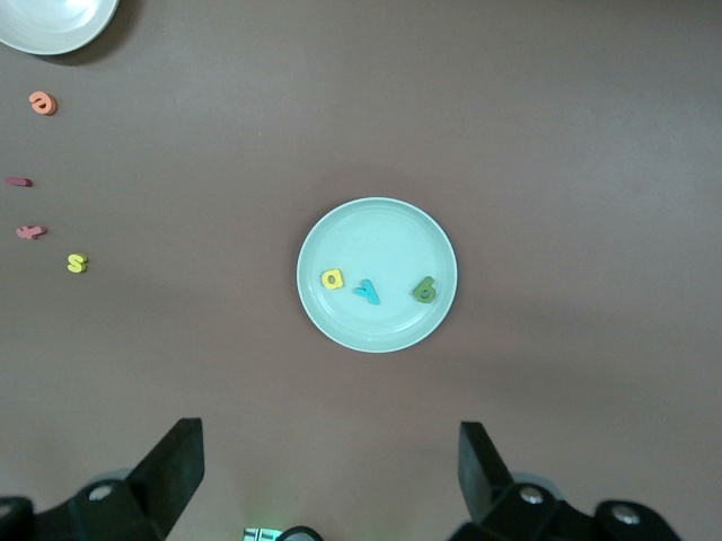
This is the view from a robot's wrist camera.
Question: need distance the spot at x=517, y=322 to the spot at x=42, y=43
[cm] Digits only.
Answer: 67.0

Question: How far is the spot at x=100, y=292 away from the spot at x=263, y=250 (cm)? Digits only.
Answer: 23.4

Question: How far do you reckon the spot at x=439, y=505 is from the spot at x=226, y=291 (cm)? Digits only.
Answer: 43.7

